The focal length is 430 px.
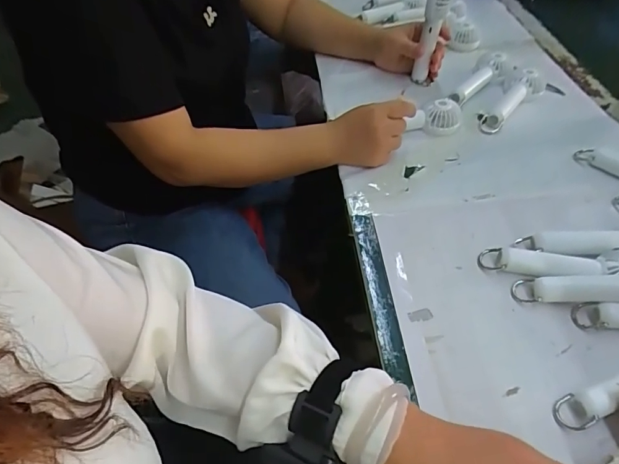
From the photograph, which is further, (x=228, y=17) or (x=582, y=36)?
(x=582, y=36)

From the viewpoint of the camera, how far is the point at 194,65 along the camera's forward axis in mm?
568

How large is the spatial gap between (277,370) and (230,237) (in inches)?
16.99

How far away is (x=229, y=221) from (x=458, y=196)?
1.204 feet

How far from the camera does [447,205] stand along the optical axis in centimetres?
51.2

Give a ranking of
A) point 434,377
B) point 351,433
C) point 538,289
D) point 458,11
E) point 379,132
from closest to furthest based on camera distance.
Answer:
1. point 351,433
2. point 434,377
3. point 538,289
4. point 379,132
5. point 458,11

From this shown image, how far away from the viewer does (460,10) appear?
0.855 m

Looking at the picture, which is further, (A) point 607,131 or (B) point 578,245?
(A) point 607,131

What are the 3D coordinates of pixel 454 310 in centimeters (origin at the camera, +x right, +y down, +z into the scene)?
(14.3, 7.8, 41.3)

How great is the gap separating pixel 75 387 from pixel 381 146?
17.28 inches

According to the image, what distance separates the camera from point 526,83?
663 mm

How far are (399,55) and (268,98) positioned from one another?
70.1 cm

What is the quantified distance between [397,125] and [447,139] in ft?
0.328

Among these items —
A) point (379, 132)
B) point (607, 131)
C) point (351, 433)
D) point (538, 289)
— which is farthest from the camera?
point (607, 131)

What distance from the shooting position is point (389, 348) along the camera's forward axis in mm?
390

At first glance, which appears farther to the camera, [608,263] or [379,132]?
[379,132]

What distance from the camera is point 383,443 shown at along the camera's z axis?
0.906 feet

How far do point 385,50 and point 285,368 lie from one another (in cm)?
57.1

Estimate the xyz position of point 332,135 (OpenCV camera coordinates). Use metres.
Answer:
(0.029, -0.119, 0.550)

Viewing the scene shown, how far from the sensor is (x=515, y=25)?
2.751 feet

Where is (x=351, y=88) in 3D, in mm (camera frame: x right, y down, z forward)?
(71, -235, 729)

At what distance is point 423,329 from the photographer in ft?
1.317

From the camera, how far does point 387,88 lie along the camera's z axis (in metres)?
0.716
